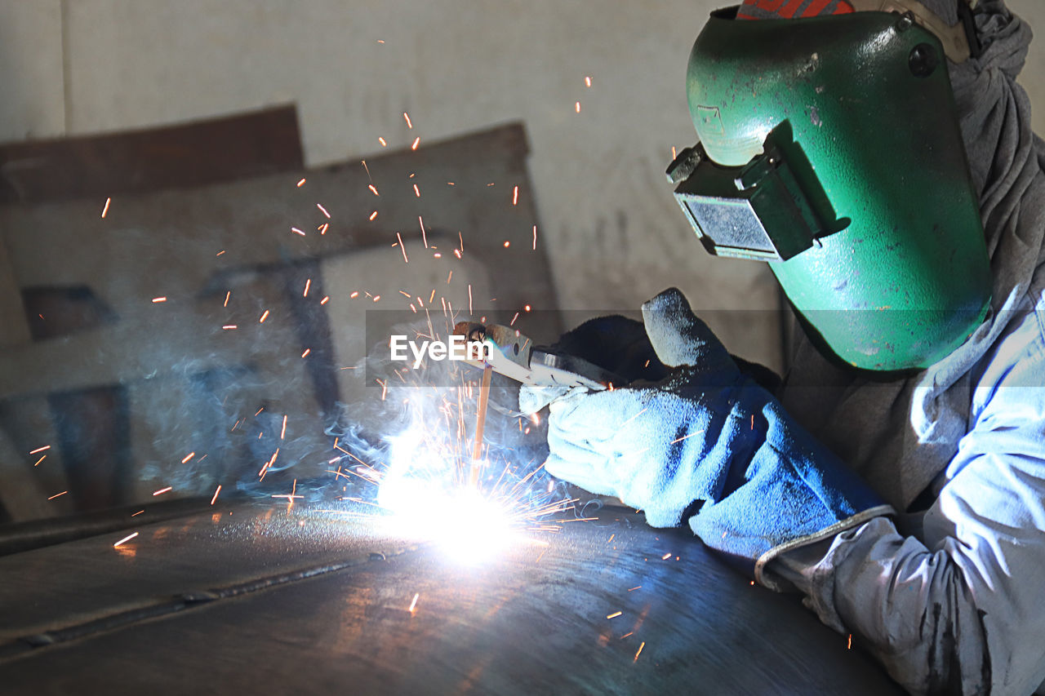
Q: From the camera, how far is the blue leather glove at (705,449)? Measure in centimetres. Reply in plain English.
A: The blue leather glove at (705,449) has a depth from the camera of 91.5 cm.
Q: Find the depth of the welding rod. Measure in centimetres. Reply in plain English.
A: In camera coordinates, the welding rod has a depth of 111.2 cm.
Q: Under 200 cm from the camera, the spot at (718,488)? (yes/no)
A: Yes
Q: depth of the spot at (137,96)
Measure in centimetres. Reply in plain English.
A: In camera coordinates, the spot at (137,96) has a depth of 131.1 cm.
Q: Please compare the spot at (1038,237) and the spot at (192,369) and say which is nearer to the camera. Reply in plain English.
A: When the spot at (1038,237) and the spot at (192,369) are compared by distance to the camera, the closer is the spot at (1038,237).
